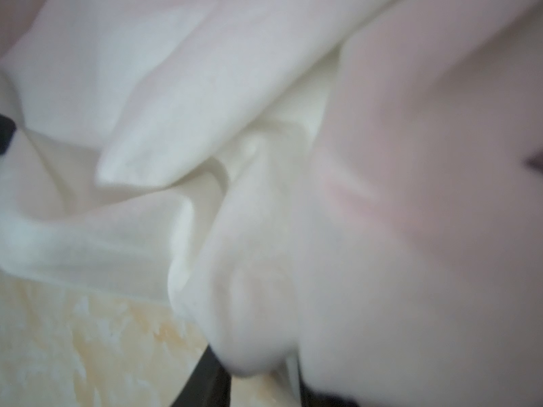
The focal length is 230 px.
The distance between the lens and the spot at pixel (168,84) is 0.066 meters.
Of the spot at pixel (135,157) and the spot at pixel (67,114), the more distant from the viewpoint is the spot at pixel (67,114).
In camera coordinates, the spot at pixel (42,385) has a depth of 0.137 meters.
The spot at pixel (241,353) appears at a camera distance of 0.080 meters.
